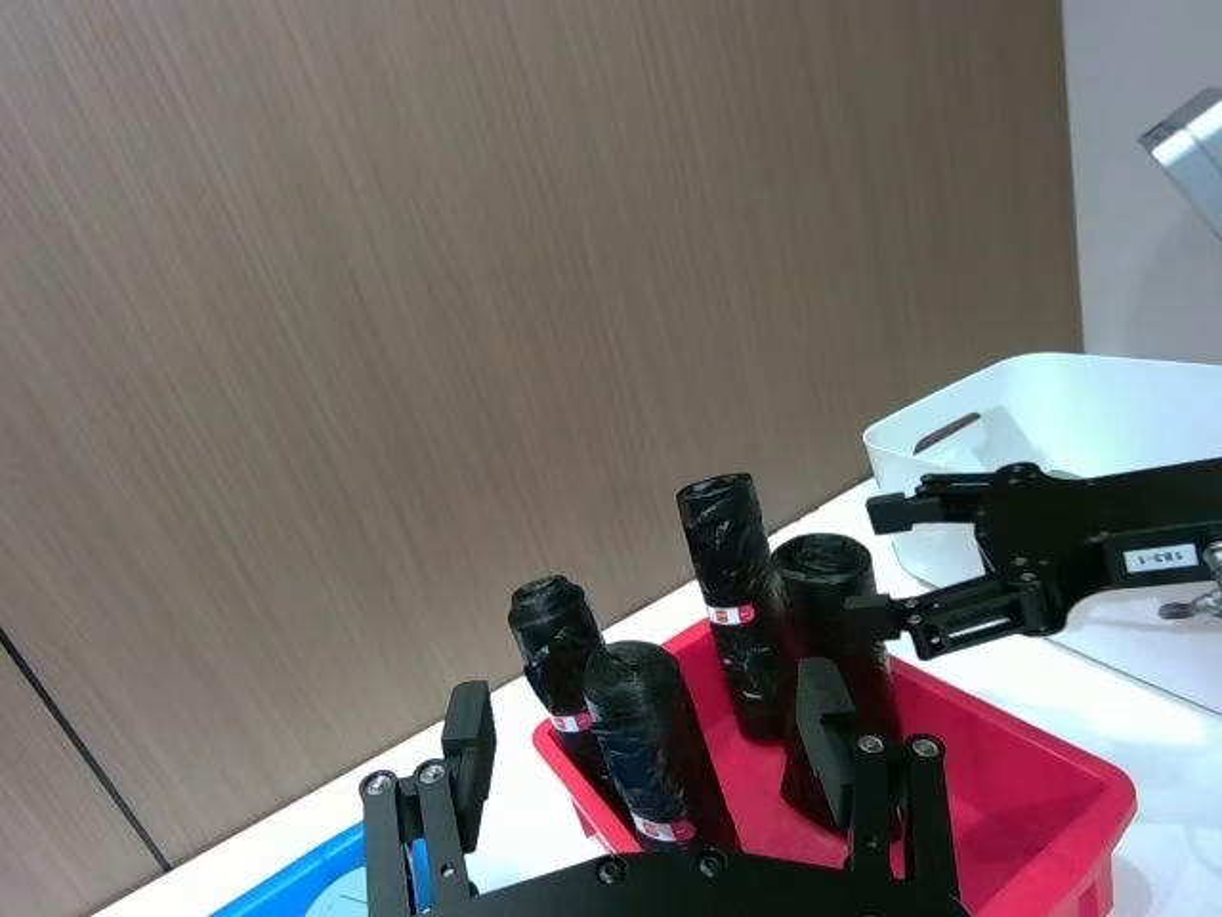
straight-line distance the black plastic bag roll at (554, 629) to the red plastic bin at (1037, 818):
24 centimeters.
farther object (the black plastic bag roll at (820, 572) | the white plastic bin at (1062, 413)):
The white plastic bin.
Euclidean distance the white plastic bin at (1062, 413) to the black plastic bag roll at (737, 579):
36 centimeters.
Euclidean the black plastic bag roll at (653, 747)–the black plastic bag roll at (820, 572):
10 centimeters.
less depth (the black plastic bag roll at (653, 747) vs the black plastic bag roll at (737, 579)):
The black plastic bag roll at (653, 747).
